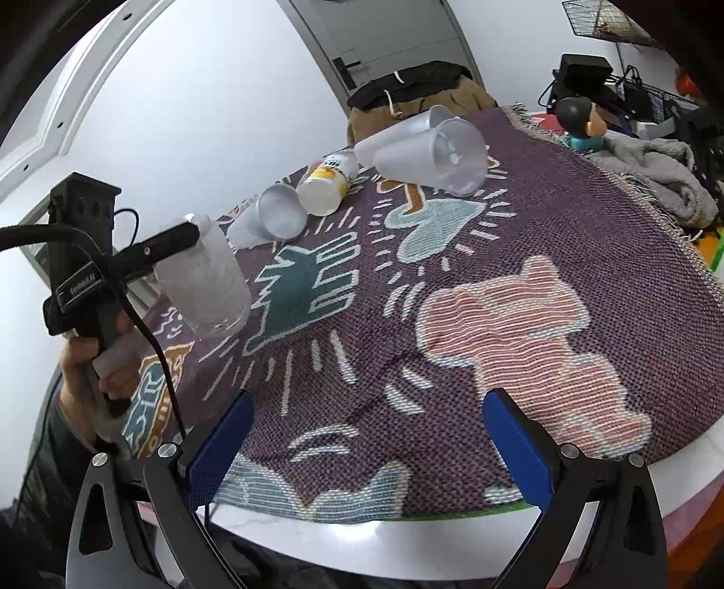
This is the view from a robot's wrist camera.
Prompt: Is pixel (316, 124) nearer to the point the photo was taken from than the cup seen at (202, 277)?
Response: No.

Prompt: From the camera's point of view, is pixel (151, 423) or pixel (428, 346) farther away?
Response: Pixel (151, 423).

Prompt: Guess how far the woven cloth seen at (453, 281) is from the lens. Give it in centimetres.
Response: 20.0 centimetres.

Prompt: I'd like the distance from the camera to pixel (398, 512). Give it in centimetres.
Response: 11.3 centimetres.

